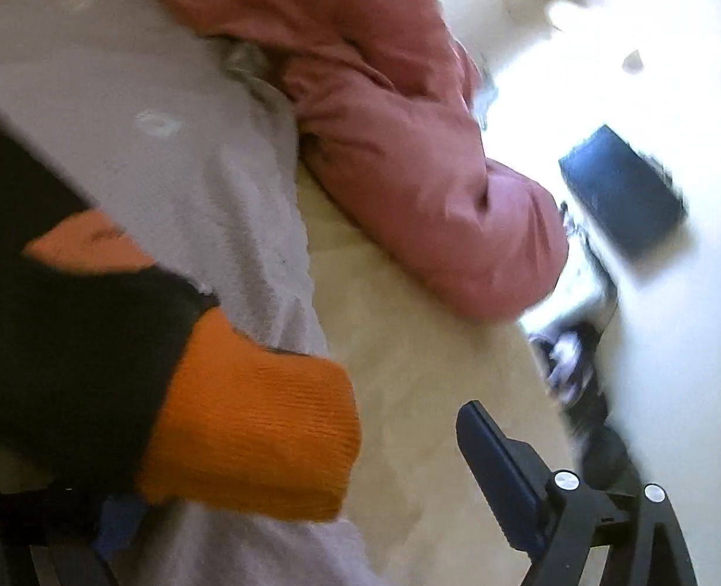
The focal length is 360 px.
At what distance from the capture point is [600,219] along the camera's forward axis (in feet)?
4.956

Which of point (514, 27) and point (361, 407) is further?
point (514, 27)

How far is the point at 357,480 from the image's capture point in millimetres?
167

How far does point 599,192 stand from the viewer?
5.052 ft

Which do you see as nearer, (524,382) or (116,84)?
(116,84)

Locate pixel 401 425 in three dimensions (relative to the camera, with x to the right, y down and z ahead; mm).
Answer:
(28, 87, 225)

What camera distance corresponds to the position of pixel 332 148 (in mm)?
330

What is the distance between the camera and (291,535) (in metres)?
0.099

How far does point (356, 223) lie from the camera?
1.206ft

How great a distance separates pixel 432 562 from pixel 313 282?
0.651 feet

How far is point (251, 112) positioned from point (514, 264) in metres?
0.338

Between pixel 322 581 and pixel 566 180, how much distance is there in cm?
209.8

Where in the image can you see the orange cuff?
(259, 432)

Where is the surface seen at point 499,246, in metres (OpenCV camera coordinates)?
(0.157, -0.052, 0.382)

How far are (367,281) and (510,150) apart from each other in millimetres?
2378

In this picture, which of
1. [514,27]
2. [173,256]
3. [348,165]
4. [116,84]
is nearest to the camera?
[173,256]

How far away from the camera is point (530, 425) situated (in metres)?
0.481

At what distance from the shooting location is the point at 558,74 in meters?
2.084
